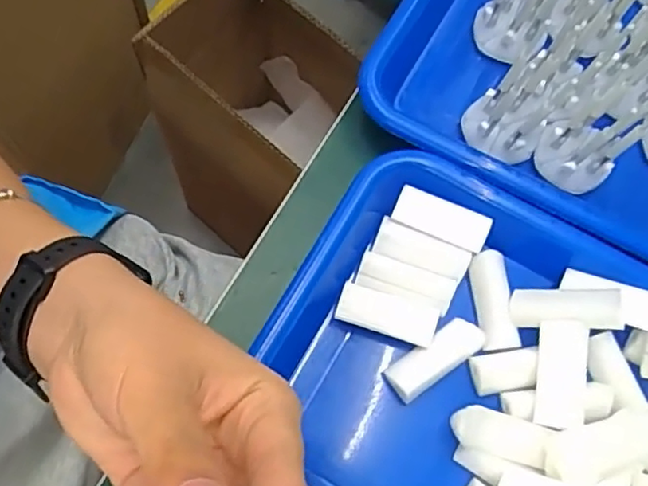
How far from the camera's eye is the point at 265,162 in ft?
2.15

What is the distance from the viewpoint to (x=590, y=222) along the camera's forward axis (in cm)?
30.1

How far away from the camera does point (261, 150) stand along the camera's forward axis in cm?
64.8

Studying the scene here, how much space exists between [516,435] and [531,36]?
206 mm

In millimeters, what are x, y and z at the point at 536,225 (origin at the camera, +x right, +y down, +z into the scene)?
(100, -8, 304)

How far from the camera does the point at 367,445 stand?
0.29 m

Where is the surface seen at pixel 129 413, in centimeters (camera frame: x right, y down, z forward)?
(-5.7, 5.0, 18.3)

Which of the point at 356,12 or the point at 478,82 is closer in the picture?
the point at 478,82

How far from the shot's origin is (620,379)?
289 mm

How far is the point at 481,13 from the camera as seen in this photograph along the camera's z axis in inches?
13.58

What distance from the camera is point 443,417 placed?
291mm

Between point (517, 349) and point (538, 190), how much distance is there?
75 millimetres

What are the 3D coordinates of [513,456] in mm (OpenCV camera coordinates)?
(79, 90, 269)

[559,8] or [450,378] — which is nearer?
[450,378]

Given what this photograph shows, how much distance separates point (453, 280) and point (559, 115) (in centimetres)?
10.9

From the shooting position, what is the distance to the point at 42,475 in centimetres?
37.1

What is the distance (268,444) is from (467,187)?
0.17 meters

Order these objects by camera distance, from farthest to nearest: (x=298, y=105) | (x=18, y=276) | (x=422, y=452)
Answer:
1. (x=298, y=105)
2. (x=422, y=452)
3. (x=18, y=276)

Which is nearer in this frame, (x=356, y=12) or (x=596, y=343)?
(x=596, y=343)

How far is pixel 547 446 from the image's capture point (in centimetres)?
26.9

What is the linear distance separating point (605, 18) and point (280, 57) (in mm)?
598

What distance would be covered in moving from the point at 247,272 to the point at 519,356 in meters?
0.14

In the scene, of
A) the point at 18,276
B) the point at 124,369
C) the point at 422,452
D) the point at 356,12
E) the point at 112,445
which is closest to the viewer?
the point at 124,369
